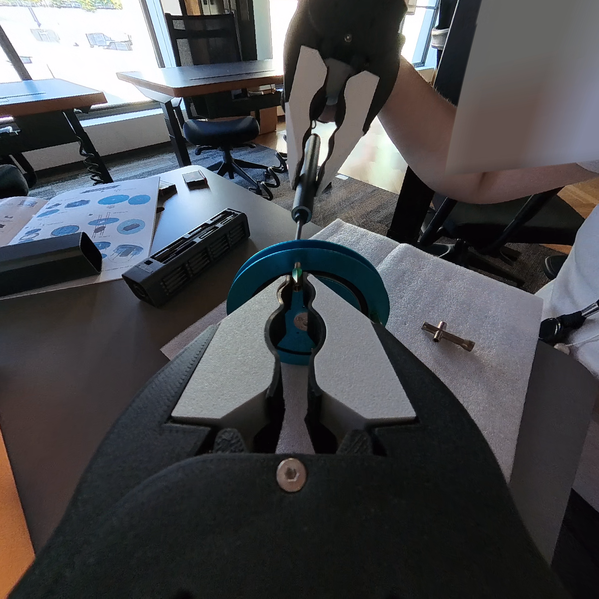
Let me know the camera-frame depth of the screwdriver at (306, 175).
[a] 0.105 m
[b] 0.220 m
b
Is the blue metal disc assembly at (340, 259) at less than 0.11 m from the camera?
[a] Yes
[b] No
b
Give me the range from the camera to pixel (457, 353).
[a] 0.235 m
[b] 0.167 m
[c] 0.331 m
a
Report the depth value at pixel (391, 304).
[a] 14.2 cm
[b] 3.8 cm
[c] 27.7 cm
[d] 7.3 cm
c
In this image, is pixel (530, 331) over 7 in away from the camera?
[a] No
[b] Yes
b
